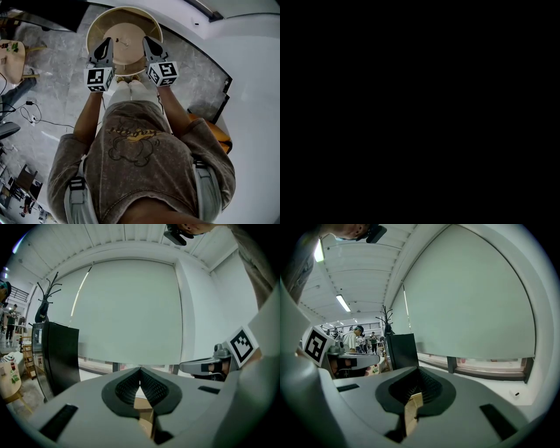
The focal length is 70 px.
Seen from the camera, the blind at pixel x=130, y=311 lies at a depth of 814 mm.
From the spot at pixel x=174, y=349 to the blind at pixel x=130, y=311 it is 770 mm.
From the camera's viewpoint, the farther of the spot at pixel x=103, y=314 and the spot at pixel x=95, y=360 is the spot at pixel x=95, y=360.
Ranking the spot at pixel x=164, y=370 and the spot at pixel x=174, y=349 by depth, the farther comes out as the spot at pixel x=164, y=370.
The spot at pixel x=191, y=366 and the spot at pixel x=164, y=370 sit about 1116 mm from each other.
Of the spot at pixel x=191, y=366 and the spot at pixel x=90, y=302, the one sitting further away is the spot at pixel x=90, y=302.
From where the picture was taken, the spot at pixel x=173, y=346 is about 821 mm away.
